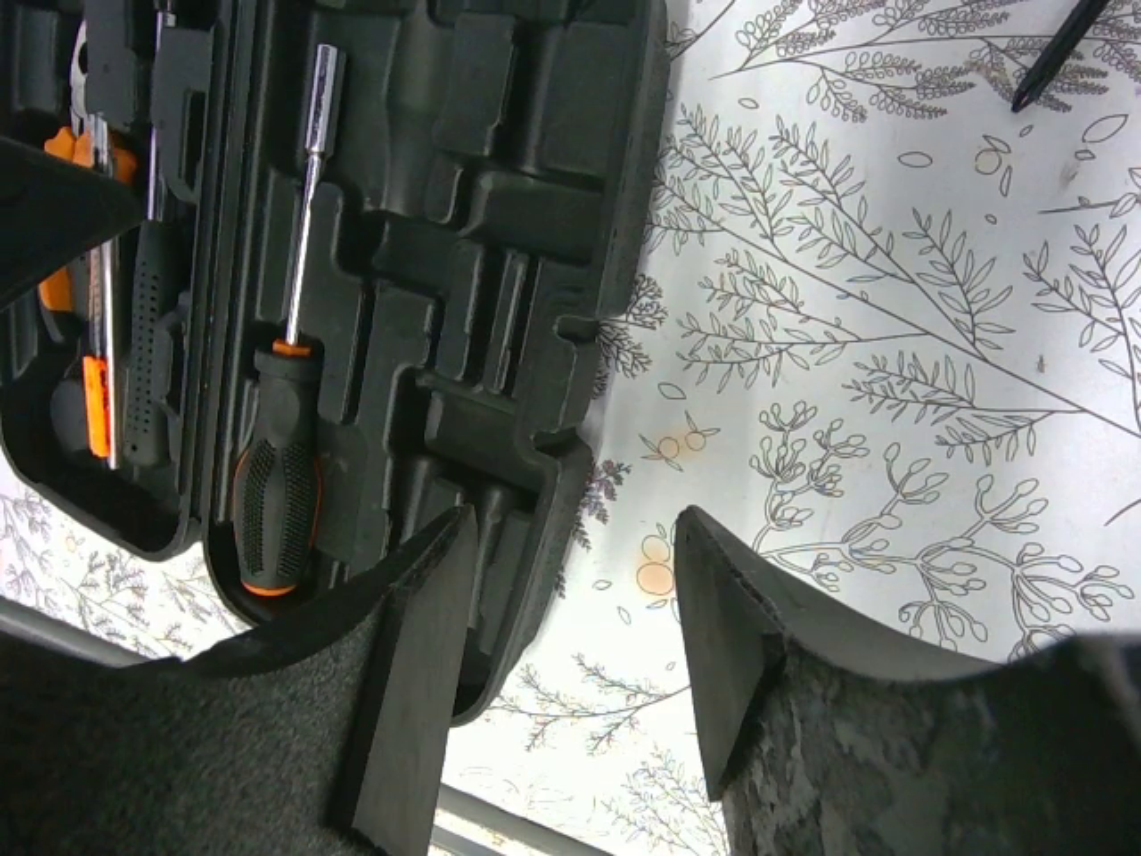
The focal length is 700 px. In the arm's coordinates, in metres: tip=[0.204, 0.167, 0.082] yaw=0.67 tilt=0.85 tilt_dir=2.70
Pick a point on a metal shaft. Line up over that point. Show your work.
Metal shaft: pixel (327, 70)
Going straight down, the gripper lands at: (686, 466)
Gap right in the image ≈ -0.114 m
Gap up in the image ≈ 0.127 m
Image right, in the arm's axes = (cos(yaw), sin(yaw)) = (cos(0.67), sin(0.67)) = (0.784, 0.621)
Image up, in the arm's axes = (-sin(yaw), cos(yaw)) = (-0.621, 0.784)
Move = gap right · image right + gap up · image up = -0.114 · (0.784, 0.621) + 0.127 · (-0.621, 0.784) = (-0.168, 0.029) m
New position = tip + move = (0.204, 0.167) + (-0.168, 0.029) = (0.036, 0.196) m
Distance to move = √((-0.168)² + 0.029²) = 0.170 m
Already lined up (within 0.02 m)? 0.170 ≥ 0.02, so no
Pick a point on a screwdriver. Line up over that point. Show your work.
Screwdriver: pixel (279, 473)
Going straight down, the gripper lands at: (686, 466)
Gap right in the image ≈ -0.140 m
Gap up in the image ≈ -0.008 m
Image right, in the arm's axes = (cos(yaw), sin(yaw)) = (cos(0.67), sin(0.67)) = (0.784, 0.621)
Image up, in the arm's axes = (-sin(yaw), cos(yaw)) = (-0.621, 0.784)
Move = gap right · image right + gap up · image up = -0.140 · (0.784, 0.621) + (-0.008) · (-0.621, 0.784) = (-0.105, -0.093) m
New position = tip + move = (0.204, 0.167) + (-0.105, -0.093) = (0.099, 0.074) m
Distance to move = √((-0.105)² + (-0.093)²) = 0.140 m
Already lined up (within 0.02 m)? 0.140 ≥ 0.02, so no
